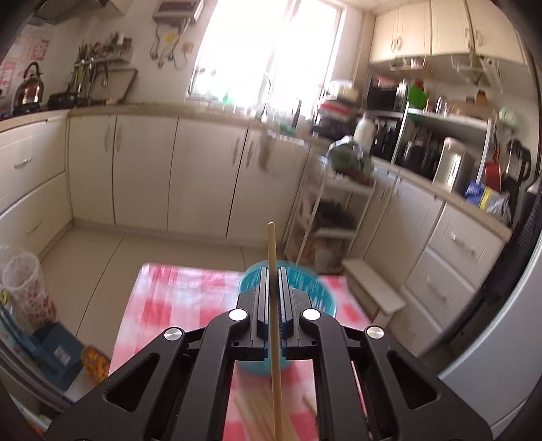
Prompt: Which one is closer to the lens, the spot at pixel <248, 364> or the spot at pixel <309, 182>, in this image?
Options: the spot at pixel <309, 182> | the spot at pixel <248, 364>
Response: the spot at pixel <248, 364>

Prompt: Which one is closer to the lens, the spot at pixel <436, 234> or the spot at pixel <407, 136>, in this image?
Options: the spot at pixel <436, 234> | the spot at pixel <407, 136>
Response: the spot at pixel <436, 234>

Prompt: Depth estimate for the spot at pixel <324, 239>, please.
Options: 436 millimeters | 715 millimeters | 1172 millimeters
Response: 1172 millimeters

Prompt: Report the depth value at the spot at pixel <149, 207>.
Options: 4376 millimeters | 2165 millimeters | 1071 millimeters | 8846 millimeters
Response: 1071 millimeters

